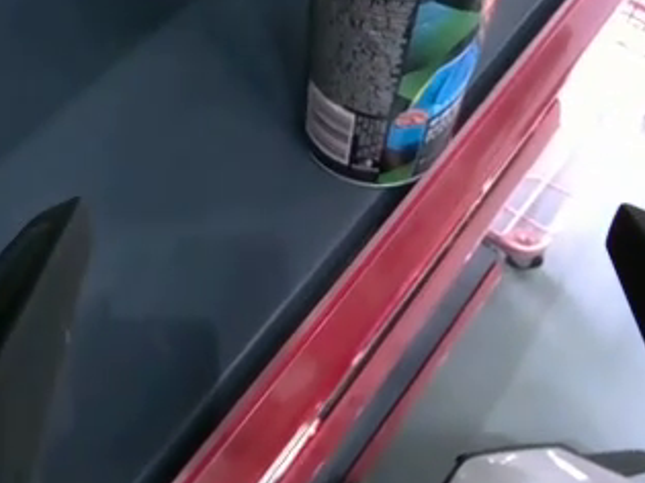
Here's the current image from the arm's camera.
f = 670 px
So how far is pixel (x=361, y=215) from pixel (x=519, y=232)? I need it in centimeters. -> 105.5cm
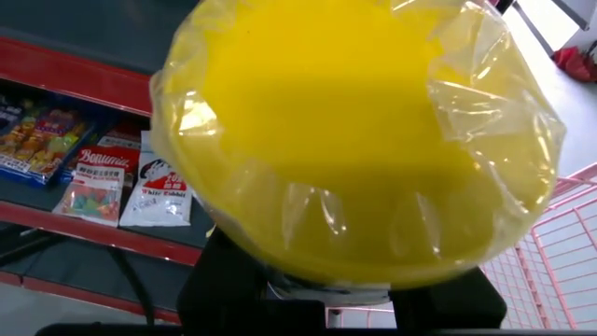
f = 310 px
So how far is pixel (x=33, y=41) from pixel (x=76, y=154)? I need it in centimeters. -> 45.7cm
